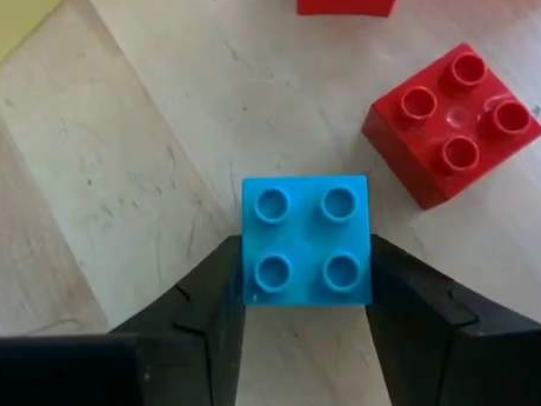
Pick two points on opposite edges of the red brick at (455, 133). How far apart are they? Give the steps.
Physical size ≈ 2.9 cm
Edges: (414, 74), (484, 174)
Size in pixels = √((484 − 414)² + (174 − 74)²) = 122 px
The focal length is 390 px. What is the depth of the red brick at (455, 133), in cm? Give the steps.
Depth = focal length × physical size / size in pixels = 390 × 2.9 / 122 = 9.3 cm
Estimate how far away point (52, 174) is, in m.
0.117
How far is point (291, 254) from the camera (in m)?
0.089
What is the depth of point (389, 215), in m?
0.108
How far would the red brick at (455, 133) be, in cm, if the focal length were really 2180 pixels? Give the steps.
Depth = focal length × physical size / size in pixels = 2180 × 2.9 / 122 = 51.8 cm
